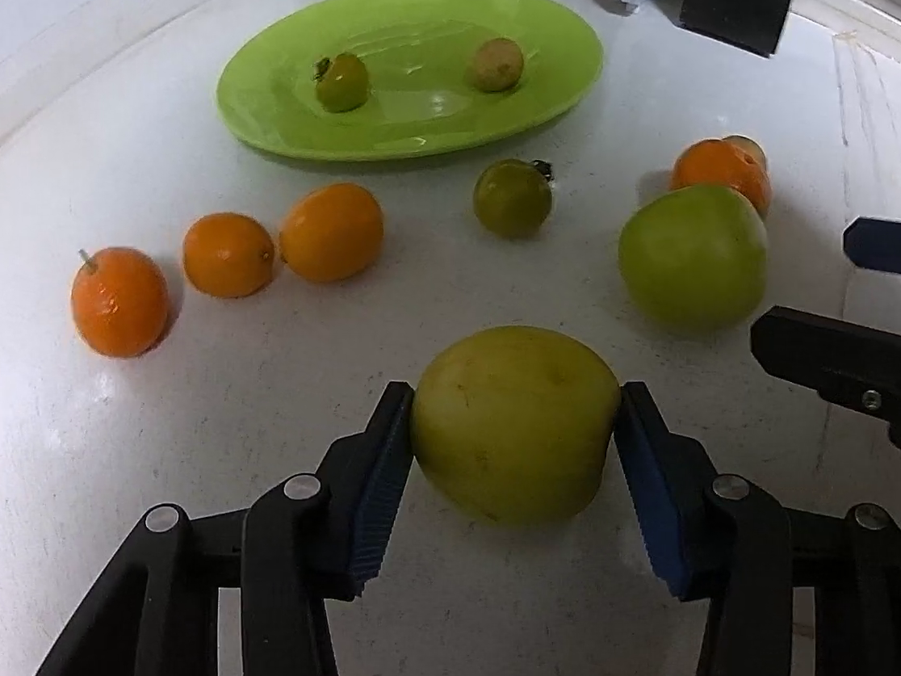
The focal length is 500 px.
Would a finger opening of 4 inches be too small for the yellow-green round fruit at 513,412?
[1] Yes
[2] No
[2] No
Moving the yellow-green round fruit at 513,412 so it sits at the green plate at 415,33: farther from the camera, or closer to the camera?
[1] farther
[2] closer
[1] farther
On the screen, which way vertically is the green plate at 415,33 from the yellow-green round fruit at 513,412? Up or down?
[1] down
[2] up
[2] up
